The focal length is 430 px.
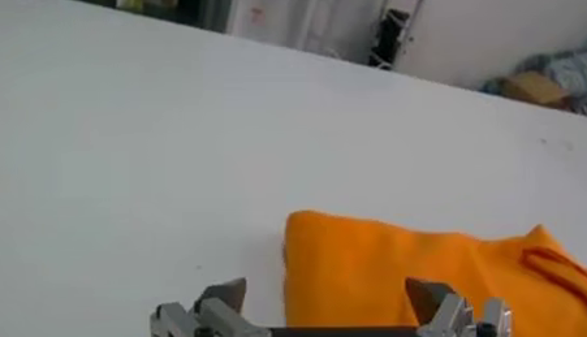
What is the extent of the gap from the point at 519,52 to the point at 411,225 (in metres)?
2.38

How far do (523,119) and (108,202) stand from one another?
0.67 meters

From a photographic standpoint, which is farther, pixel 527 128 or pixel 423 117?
pixel 527 128

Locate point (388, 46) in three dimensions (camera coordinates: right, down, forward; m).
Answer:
(0.430, -0.548, 1.929)

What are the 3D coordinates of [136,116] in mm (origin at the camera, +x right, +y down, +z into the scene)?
(-134, -44, 373)

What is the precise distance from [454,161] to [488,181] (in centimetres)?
4.3

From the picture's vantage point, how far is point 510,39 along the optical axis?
7.413 feet

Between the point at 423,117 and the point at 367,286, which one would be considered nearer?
the point at 367,286

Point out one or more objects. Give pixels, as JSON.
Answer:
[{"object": "orange T-shirt", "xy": [477, 299]}]

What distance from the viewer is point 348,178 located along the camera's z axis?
38.9cm

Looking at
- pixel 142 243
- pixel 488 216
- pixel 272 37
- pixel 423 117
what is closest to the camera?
pixel 142 243

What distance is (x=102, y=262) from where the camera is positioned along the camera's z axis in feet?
0.79

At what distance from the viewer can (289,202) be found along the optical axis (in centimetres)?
33.6

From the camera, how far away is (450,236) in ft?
1.02

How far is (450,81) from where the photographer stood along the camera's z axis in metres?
2.34

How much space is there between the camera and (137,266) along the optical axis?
0.25 metres

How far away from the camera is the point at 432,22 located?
6.896ft

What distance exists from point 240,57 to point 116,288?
1.235 ft
